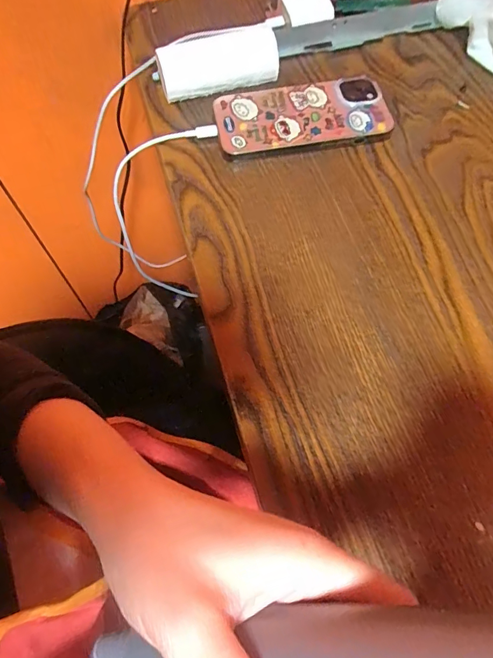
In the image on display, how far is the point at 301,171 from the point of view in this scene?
13.44 inches

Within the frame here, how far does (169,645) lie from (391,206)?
1.010ft

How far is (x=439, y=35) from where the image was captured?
1.356ft

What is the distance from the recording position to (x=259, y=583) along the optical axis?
13.4 centimetres

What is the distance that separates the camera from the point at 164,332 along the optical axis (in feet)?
2.656

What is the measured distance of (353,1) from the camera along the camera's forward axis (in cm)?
40.5

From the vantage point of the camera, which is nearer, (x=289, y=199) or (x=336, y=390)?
(x=336, y=390)

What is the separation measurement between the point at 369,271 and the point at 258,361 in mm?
103

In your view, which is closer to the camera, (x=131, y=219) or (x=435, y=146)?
(x=435, y=146)

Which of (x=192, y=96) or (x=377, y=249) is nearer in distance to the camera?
(x=377, y=249)

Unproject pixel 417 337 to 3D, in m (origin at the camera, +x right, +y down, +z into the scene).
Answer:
(0.113, 0.006, 0.285)

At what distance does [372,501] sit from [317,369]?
83mm

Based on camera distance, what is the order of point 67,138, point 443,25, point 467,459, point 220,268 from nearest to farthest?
point 467,459 < point 220,268 < point 443,25 < point 67,138

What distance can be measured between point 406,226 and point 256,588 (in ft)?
0.892

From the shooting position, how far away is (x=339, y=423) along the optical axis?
0.260m

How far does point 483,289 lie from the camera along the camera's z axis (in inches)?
11.75

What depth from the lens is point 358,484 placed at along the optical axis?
0.802 feet

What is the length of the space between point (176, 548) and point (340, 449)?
142 millimetres

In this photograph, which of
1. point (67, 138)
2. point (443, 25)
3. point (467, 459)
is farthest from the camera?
point (67, 138)

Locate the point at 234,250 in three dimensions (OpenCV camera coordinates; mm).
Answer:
(-10, -58, 314)

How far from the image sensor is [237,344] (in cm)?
28.0

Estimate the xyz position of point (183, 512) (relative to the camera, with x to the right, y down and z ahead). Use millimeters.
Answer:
(-23, 66, 148)

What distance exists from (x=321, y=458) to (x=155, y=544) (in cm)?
13.7
